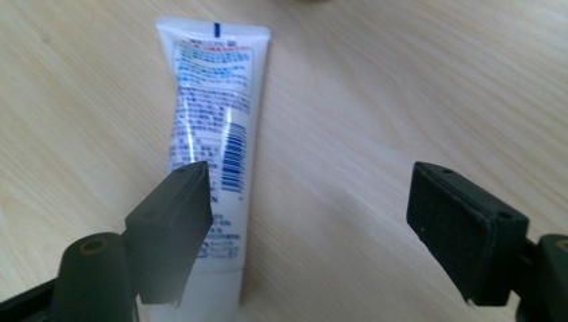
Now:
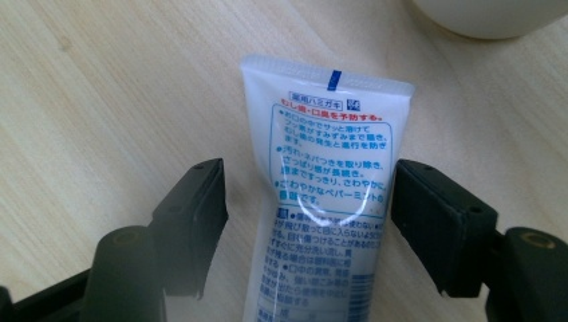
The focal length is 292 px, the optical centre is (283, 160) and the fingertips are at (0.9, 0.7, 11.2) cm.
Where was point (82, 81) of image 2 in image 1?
[58, 59]
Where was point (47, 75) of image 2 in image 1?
[34, 59]
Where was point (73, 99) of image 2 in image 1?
[52, 72]
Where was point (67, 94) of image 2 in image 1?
[47, 69]
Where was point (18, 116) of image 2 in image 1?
[13, 88]
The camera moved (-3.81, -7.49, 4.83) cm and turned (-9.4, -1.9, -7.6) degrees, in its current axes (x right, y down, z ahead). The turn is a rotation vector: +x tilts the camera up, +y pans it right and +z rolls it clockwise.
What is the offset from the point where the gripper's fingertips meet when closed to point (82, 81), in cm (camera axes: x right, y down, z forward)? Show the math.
Same point in image 1: (58, 59)
Lens distortion: small
Without the rotation = (58, 59) rotated by (9.4, 1.9, 7.6) degrees = (75, -26)
Shift in y = -26 - 81 = -107 px
Pixels from centre = -26 - 160 = -186 px
Depth = (focal length · move down - pixels from centre · move ahead) / shift = (292 · (-7.49) - (-186) · 4.83) / (-107) = (-2187.08 - (-898.38)) / (-107) = -1288.7 / (-107) = 12.0 cm
Right of the camera = (x - centre x) · depth / focal length = (82 - 283) · 12.0 / 292 = -8.3 cm
Down from the camera = (y - centre y) · depth / focal length = (81 - 160) · 12.0 / 292 = -3.2 cm
From the fingertips = (right, down, depth) - fingertips = (-8.3, -3.2, 12.0) - (0.9, 0.7, 11.2) = (-9.2, -3.9, 0.8) cm
Is that point where the fingertips would close? no
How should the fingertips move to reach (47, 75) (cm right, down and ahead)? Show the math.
Same point in image 1: (34, 59)
Lens distortion: small
Without the rotation = (34, 59) rotated by (9.4, 1.9, 7.6) degrees = (50, -29)
Shift in y = -29 - 75 = -104 px
Pixels from centre = -29 - 160 = -189 px
Depth = (focal length · move down - pixels from centre · move ahead) / shift = (292 · (-7.49) - (-189) · 4.83) / (-104) = (-2187.08 - (-912.87)) / (-104) = -1274.21 / (-104) = 12.3 cm
Right of the camera = (x - centre x) · depth / focal length = (47 - 283) · 12.3 / 292 = -9.9 cm
Down from the camera = (y - centre y) · depth / focal length = (75 - 160) · 12.3 / 292 = -3.6 cm
From the fingertips = (right, down, depth) - fingertips = (-9.9, -3.6, 12.3) - (0.9, 0.7, 11.2) = (-10.8, -4.3, 1.1) cm
Is that point where the fingertips would close? no
